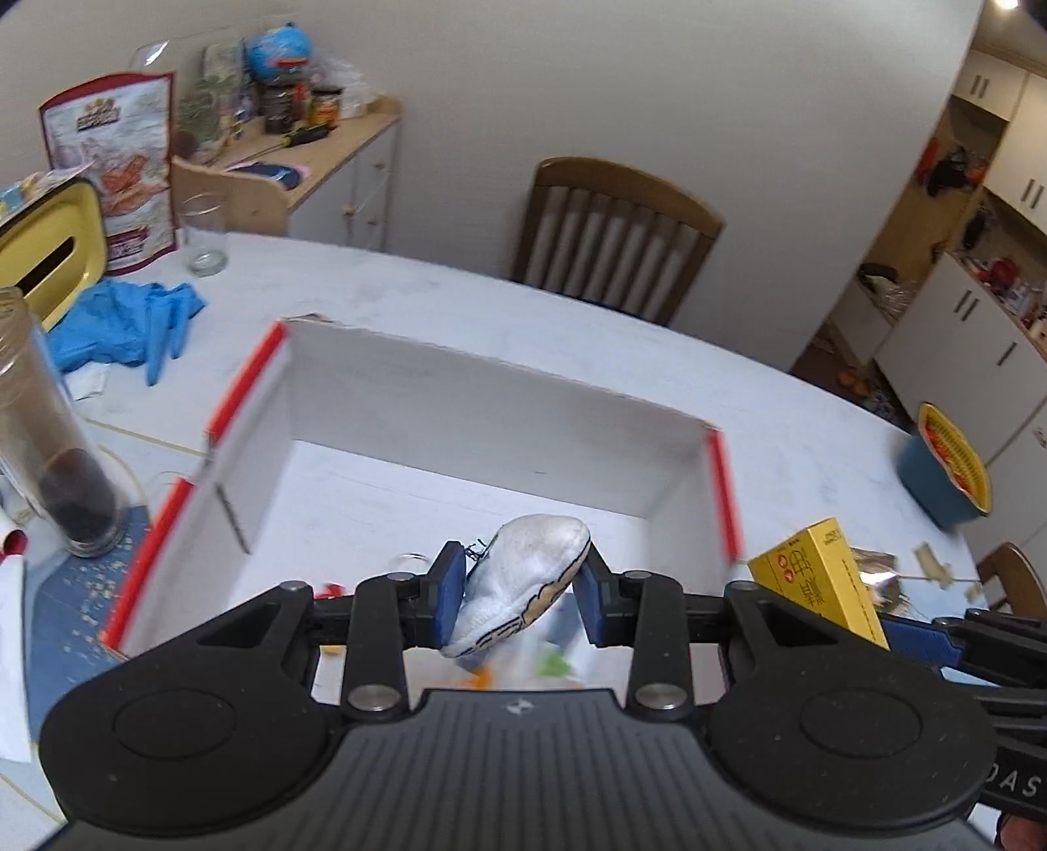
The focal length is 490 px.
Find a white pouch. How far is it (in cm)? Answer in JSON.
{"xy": [523, 577], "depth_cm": 12.6}
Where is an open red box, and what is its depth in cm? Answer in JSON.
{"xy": [457, 419], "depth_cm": 31.1}
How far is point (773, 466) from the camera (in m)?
0.46
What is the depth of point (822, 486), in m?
0.46
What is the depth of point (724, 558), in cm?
24.1
